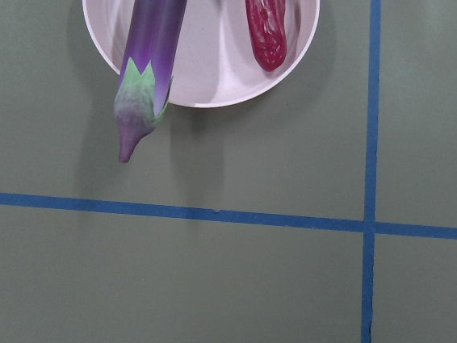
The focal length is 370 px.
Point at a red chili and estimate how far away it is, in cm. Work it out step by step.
Pixel: (265, 14)
Endpoints: (250, 36), (285, 35)
Span in pixels = sqrt((285 - 250)**2 + (36 - 35)**2) = 35 px
Actual span ~ 2.9 cm
Distance from the camera = focal length * actual span / span in pixels = 370 * 2.9 / 35 = 30.7 cm
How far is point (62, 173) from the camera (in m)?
0.319
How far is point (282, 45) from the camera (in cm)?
31.3
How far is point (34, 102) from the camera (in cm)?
32.4
